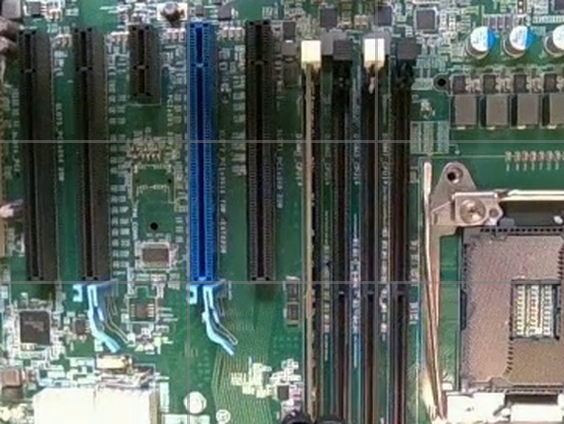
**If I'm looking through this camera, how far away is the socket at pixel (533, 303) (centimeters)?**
Approximately 21.4 centimeters

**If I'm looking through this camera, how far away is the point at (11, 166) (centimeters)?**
Approximately 22.5 centimeters

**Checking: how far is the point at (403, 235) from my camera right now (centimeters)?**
Approximately 21.5 centimeters

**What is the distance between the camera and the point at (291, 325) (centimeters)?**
Approximately 22.0 centimeters

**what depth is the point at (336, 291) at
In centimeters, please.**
Approximately 21.7 centimeters

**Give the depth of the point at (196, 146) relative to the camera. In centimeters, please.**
Approximately 21.4 centimeters

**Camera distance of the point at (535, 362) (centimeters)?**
Approximately 21.3 centimeters

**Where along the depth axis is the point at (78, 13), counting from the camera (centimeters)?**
Approximately 22.5 centimeters

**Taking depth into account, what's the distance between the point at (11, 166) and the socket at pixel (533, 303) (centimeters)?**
Approximately 19.5 centimeters

